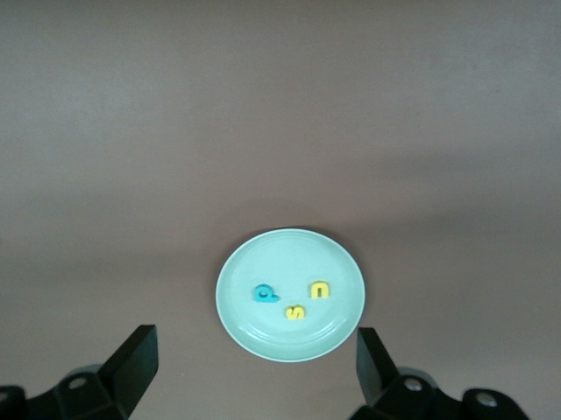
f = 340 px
the round mint-green plate range from camera	18.4 in
the round mint-green plate measured width	7.8 in
